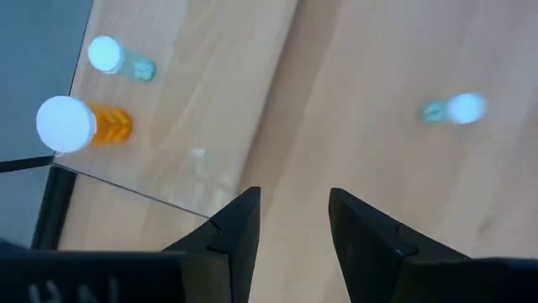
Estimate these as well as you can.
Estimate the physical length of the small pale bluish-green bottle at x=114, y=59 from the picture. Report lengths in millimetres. My estimate is 64 millimetres.
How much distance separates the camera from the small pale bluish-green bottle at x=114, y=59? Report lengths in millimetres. Estimated at 215 millimetres.
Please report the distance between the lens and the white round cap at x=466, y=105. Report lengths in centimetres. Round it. 24 centimetres from the camera.
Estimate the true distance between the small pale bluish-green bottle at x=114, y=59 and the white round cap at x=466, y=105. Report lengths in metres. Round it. About 0.30 metres, straight-line.
